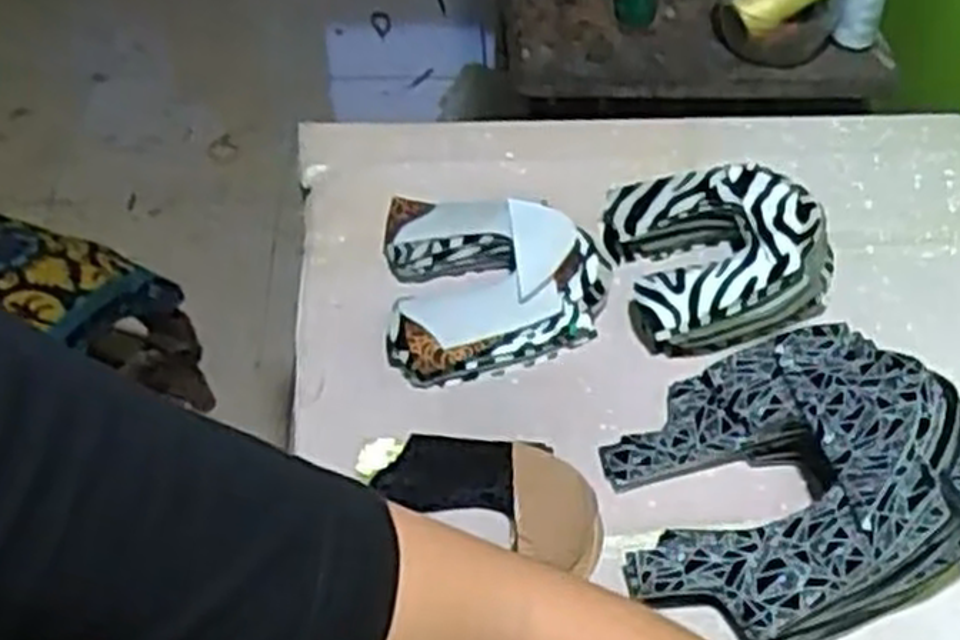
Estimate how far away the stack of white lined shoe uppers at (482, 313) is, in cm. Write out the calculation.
Opposite edges: (388, 269), (608, 269)
True size ≈ 16.4 cm
Size in the image = 608 - 388 = 220 px
Focal length ≈ 1050 px
Depth = focal length × true size / size in the image = 1050 × 16.4 / 220 = 78.3 cm
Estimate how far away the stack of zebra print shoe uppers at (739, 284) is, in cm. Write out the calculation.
Opposite edges: (605, 253), (833, 253)
True size ≈ 17.4 cm
Size in the image = 833 - 605 = 228 px
Depth = focal length × true size / size in the image = 1050 × 17.4 / 228 = 80.1 cm
